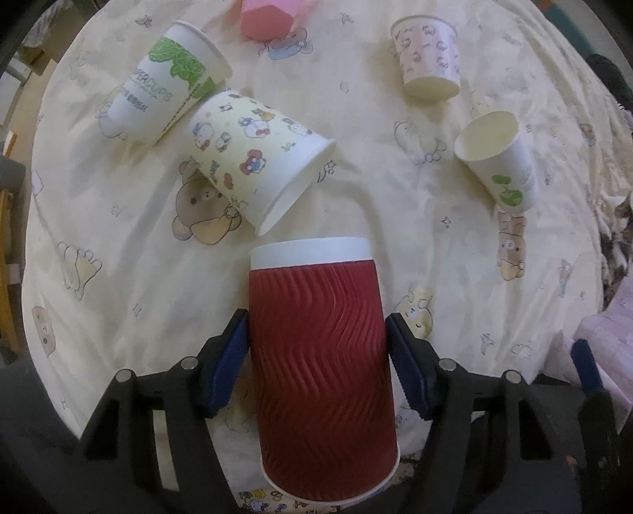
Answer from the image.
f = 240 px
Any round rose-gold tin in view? No.
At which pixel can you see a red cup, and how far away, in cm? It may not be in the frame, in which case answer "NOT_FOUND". (321, 368), 8.5 centimetres
